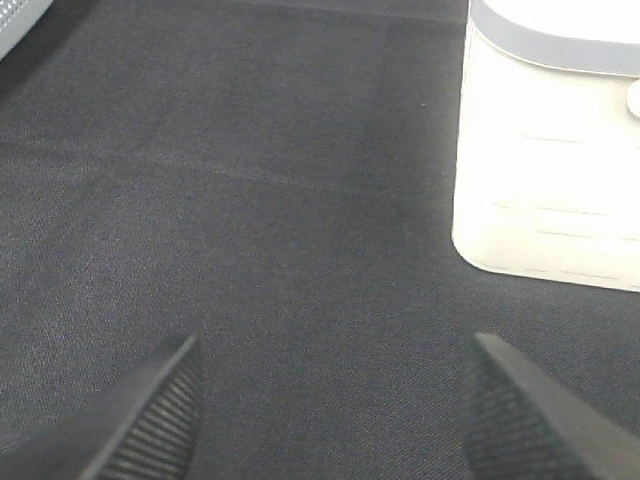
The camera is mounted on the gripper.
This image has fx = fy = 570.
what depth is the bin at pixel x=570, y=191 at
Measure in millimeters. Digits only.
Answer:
345
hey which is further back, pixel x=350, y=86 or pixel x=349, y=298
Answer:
pixel x=350, y=86
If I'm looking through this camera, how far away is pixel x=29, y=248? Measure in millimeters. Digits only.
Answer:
455
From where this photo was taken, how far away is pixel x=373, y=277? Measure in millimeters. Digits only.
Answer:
431
